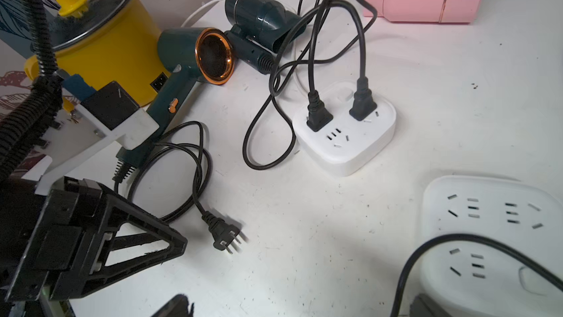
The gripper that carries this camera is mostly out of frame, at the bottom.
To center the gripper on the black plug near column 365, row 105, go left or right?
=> right
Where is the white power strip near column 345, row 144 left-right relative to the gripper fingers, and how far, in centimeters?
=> right: 5 centimeters
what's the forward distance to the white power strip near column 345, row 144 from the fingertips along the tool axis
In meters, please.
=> approx. 0.16 meters
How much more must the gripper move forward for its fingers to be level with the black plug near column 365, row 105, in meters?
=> approx. 0.18 meters
